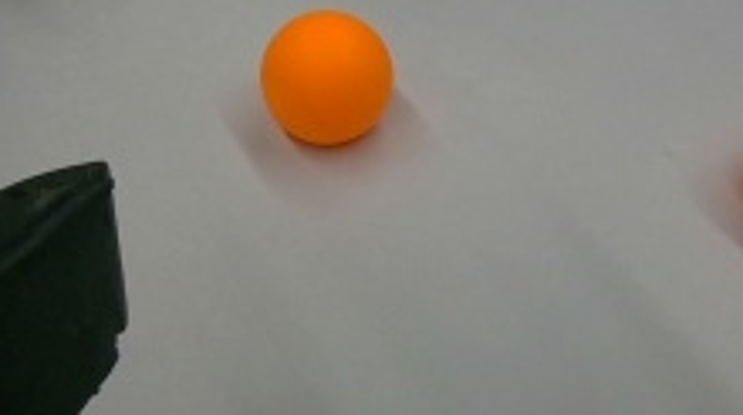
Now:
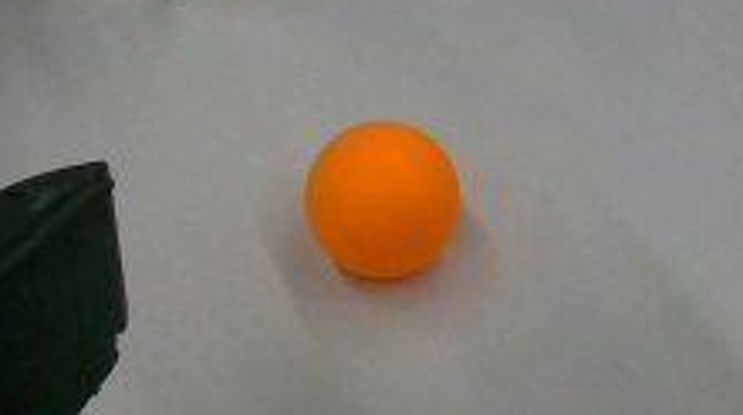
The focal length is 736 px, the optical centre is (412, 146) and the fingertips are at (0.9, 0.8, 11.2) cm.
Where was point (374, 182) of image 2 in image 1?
[322, 58]
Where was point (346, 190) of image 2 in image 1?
[296, 63]
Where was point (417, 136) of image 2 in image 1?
[357, 23]
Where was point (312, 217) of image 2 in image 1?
[267, 91]
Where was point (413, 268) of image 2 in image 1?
[356, 134]
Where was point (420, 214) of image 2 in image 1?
[361, 86]
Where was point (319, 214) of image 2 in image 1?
[273, 88]
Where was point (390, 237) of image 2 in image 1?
[334, 100]
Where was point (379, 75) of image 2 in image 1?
[321, 1]
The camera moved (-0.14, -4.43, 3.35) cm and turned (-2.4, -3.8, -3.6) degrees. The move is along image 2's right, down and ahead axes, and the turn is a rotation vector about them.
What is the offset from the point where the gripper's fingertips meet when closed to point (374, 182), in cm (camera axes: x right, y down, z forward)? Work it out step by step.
Match in image 1: (322, 58)
Lens distortion: small
Without the rotation = (322, 58) rotated by (2.4, 3.8, 3.6) degrees = (377, 23)
Parallax in y = 23 - 182 = -159 px
Pixels from centre = 23 - 146 = -123 px
Depth = (focal length * move down - pixels from centre * move ahead) / parallax = (736 * (-4.43) - (-123) * 3.35) / (-159) = (-3260.48 - (-412.05)) / (-159) = -2848.43 / (-159) = 17.9 cm
Right of the camera = (x - centre x) * depth / focal length = (374 - 412) * 17.9 / 736 = -0.9 cm
Down from the camera = (y - centre y) * depth / focal length = (182 - 146) * 17.9 / 736 = 0.9 cm
From the fingertips = (right, down, depth) - fingertips = (-0.9, 0.9, 17.9) - (0.9, 0.8, 11.2) = (-1.8, 0.1, 6.7) cm
Between the fingers? no
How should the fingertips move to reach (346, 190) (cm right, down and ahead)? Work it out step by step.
Match in image 1: (296, 63)
Lens distortion: small
Without the rotation = (296, 63) rotated by (2.4, 3.8, 3.6) degrees = (351, 27)
Parallax in y = 27 - 190 = -163 px
Pixels from centre = 27 - 146 = -119 px
Depth = (focal length * move down - pixels from centre * move ahead) / parallax = (736 * (-4.43) - (-119) * 3.35) / (-163) = (-3260.48 - (-398.65)) / (-163) = -2861.83 / (-163) = 17.6 cm
Right of the camera = (x - centre x) * depth / focal length = (346 - 412) * 17.6 / 736 = -1.6 cm
Down from the camera = (y - centre y) * depth / focal length = (190 - 146) * 17.6 / 736 = 1.1 cm
From the fingertips = (right, down, depth) - fingertips = (-1.6, 1.1, 17.6) - (0.9, 0.8, 11.2) = (-2.5, 0.3, 6.4) cm
Between the fingers? no
